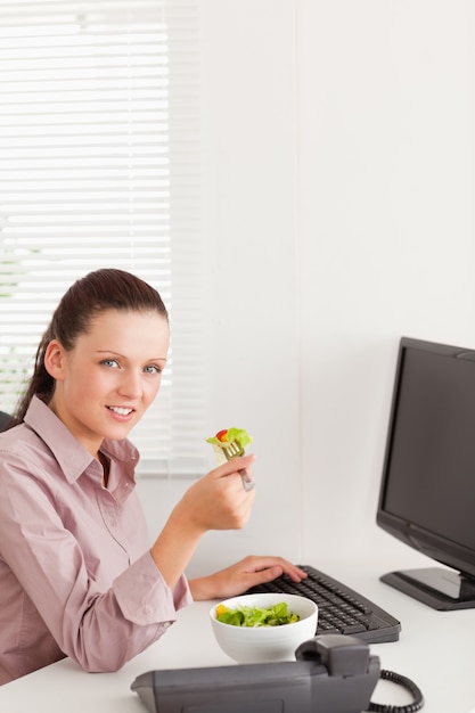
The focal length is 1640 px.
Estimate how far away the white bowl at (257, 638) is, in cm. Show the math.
Endpoints: (210, 624), (318, 618)
True size ≈ 11.8 cm
Size in the image = sqrt((318 - 210)^2 + (624 - 618)^2) = 108 px
Distance = focal length * true size / size in the image = 1640 * 11.8 / 108 = 179.2 cm
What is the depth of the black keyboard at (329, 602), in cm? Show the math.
Endpoints: (248, 592), (398, 639)
True size ≈ 20.0 cm
Size in the image = sqrt((398 - 248)^2 + (639 - 592)^2) = 157 px
Distance = focal length * true size / size in the image = 1640 * 20.0 / 157 = 208.9 cm
